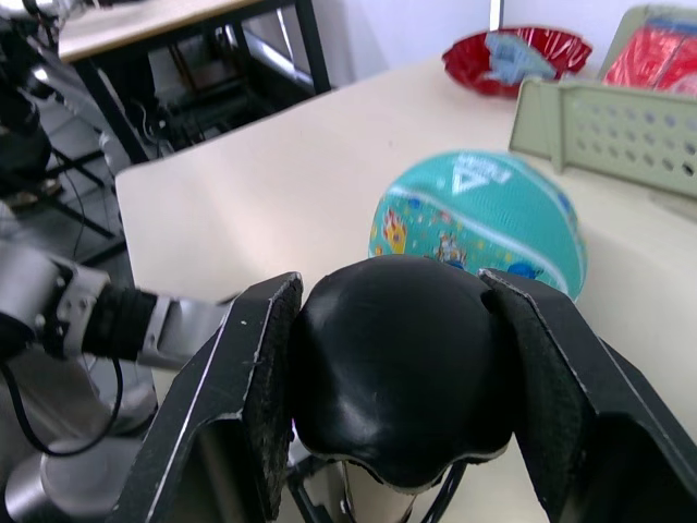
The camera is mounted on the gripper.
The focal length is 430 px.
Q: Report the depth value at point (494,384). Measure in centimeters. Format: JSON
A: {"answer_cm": 7.4}
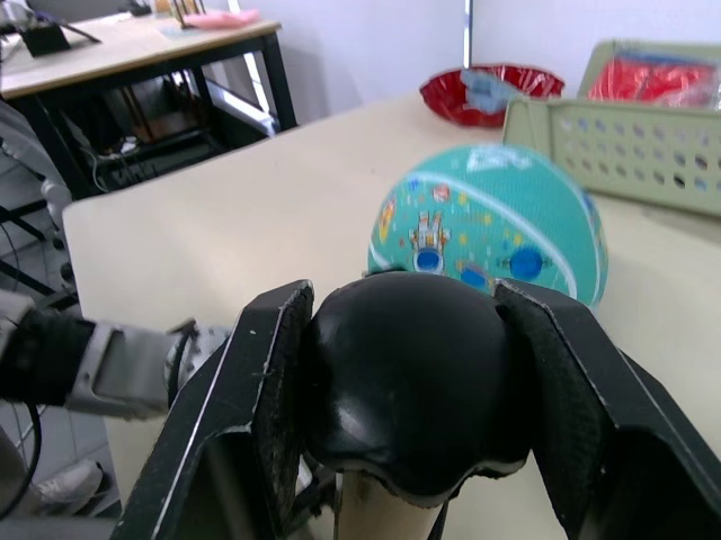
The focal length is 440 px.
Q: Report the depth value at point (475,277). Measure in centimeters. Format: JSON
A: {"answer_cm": 24.4}
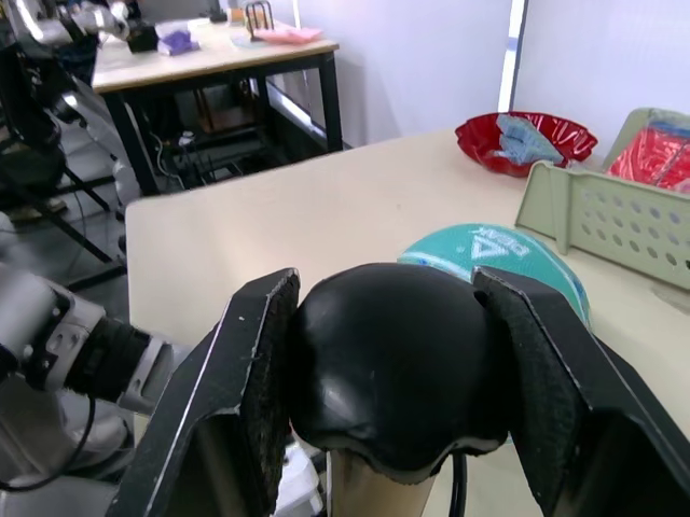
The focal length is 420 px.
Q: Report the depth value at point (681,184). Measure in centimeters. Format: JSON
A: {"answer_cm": 48.6}
